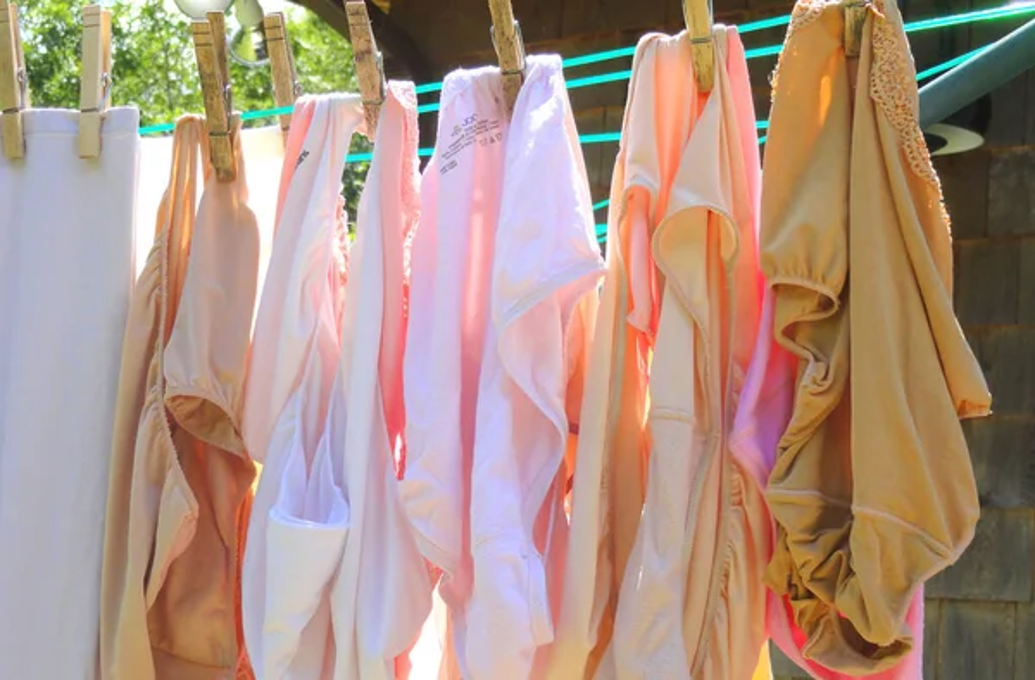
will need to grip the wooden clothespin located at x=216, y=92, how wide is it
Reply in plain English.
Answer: The span of the wooden clothespin located at x=216, y=92 from edge to edge is 1.4 cm.
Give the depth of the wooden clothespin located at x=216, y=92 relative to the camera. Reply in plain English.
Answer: The range from the camera to the wooden clothespin located at x=216, y=92 is 100.1 cm.
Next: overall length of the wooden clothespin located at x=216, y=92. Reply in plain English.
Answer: The length of the wooden clothespin located at x=216, y=92 is about 7.9 cm.
